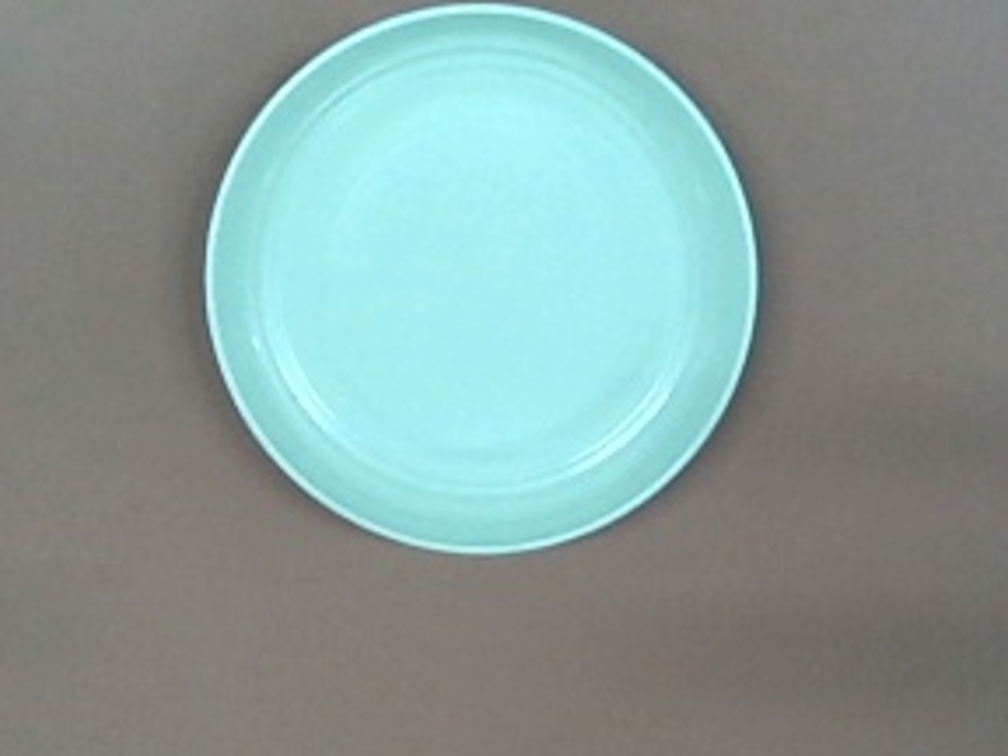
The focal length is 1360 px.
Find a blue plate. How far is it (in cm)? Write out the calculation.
Pixel: (481, 260)
Endpoints: (208, 278), (754, 278)
Apparent size = 754 - 208 = 546 px
Actual size ~ 19.7 cm
Depth = focal length * actual size / apparent size = 1360 * 19.7 / 546 = 49.1 cm
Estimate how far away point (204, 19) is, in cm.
48.4
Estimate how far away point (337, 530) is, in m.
0.540
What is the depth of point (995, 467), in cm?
53.0
